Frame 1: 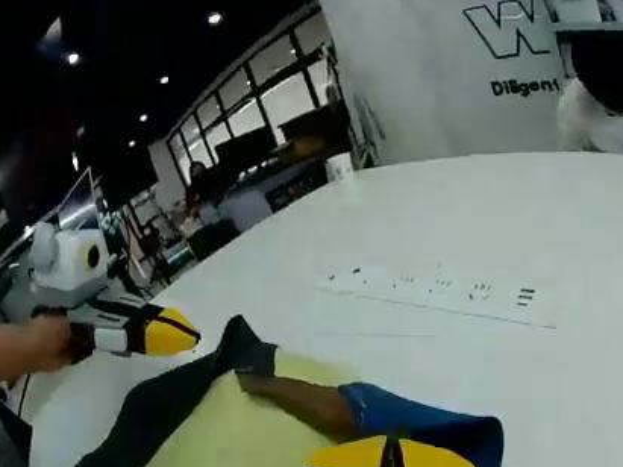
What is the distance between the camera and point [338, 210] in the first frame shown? 68.2 cm.
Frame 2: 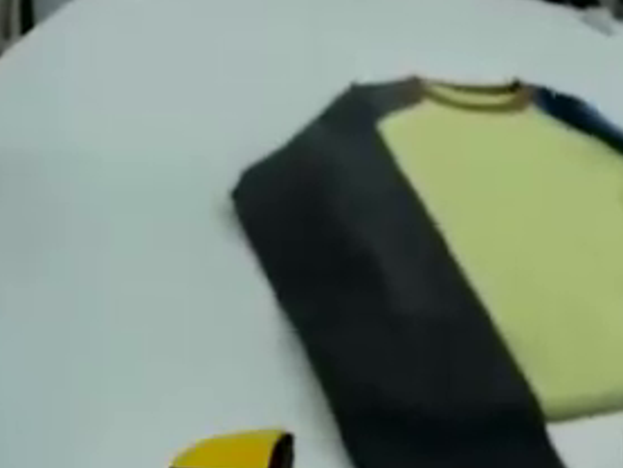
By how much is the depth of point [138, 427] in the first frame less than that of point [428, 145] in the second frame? 12.8 cm.
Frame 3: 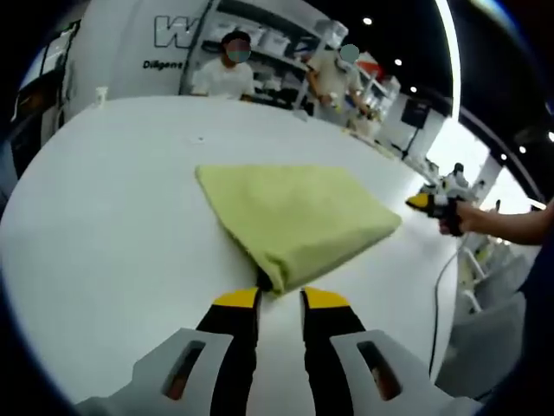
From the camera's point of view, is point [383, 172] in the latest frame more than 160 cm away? No.
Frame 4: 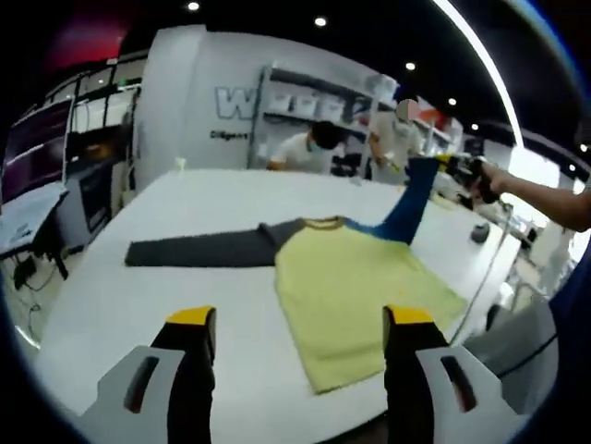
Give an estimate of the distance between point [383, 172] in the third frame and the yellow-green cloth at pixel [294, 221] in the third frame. 65.4 cm.
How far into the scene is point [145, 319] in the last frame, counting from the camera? 18.2 cm.
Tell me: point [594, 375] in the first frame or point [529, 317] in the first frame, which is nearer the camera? Point [594, 375] in the first frame.
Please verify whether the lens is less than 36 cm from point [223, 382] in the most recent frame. Yes.
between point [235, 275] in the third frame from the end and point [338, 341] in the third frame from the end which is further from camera Point [235, 275] in the third frame from the end.
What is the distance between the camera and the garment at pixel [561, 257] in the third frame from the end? 28.5 cm.
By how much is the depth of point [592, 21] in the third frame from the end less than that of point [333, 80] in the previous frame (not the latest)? 30.3 cm.
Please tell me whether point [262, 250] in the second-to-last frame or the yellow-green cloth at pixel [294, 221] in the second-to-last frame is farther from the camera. The yellow-green cloth at pixel [294, 221] in the second-to-last frame.
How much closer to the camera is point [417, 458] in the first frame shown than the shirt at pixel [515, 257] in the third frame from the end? 20.8 cm.
